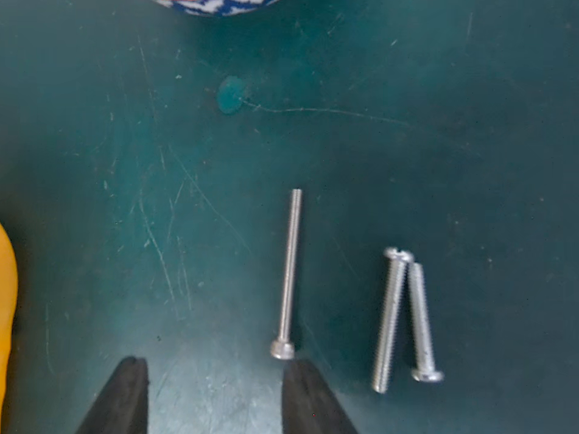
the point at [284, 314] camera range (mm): 159
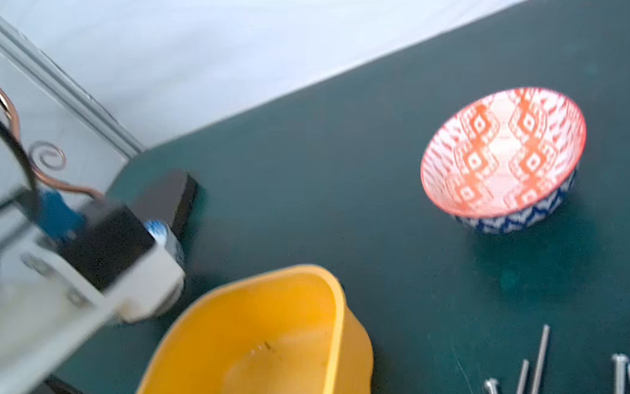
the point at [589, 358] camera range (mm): 200
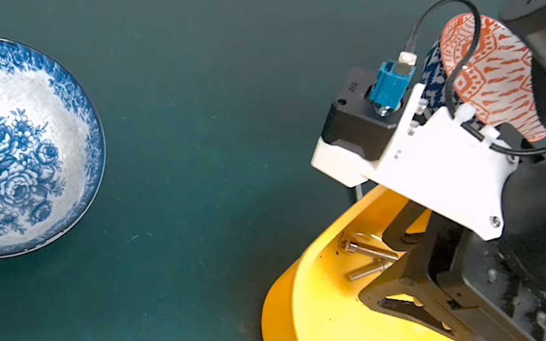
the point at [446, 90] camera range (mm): 373
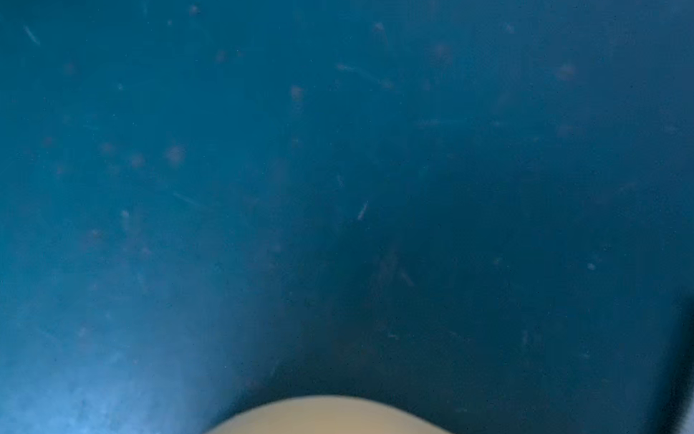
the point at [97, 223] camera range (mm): 101
